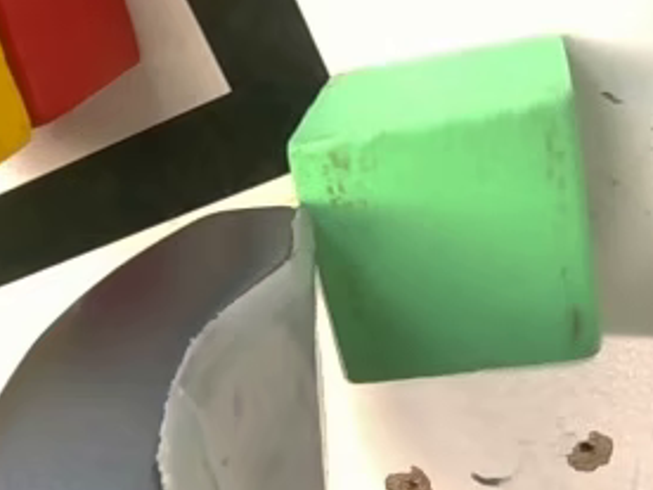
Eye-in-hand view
Operator: What is the depth value of the point at (x=95, y=453)?
Robot: 7.9 cm.
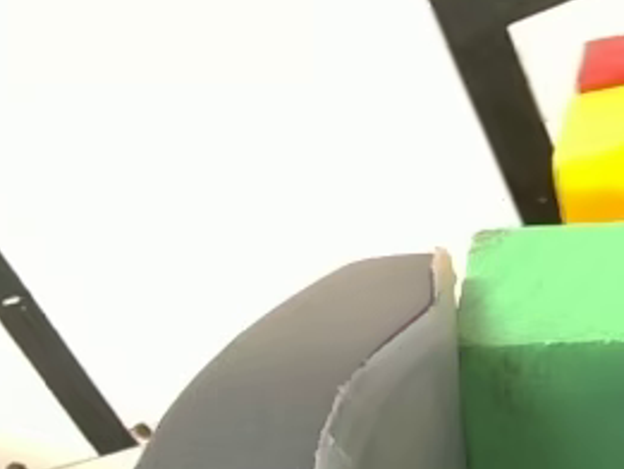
Operator: What is the depth value of the point at (x=1, y=197)?
Robot: 32.9 cm.
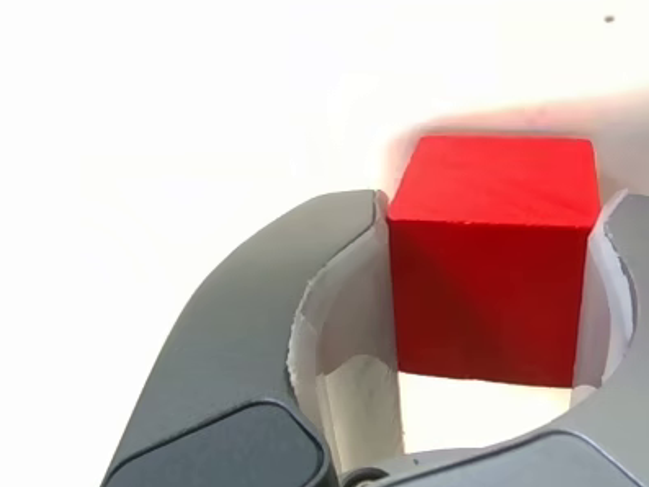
Operator: What is the depth value of the point at (x=141, y=469)?
Robot: 7.2 cm.
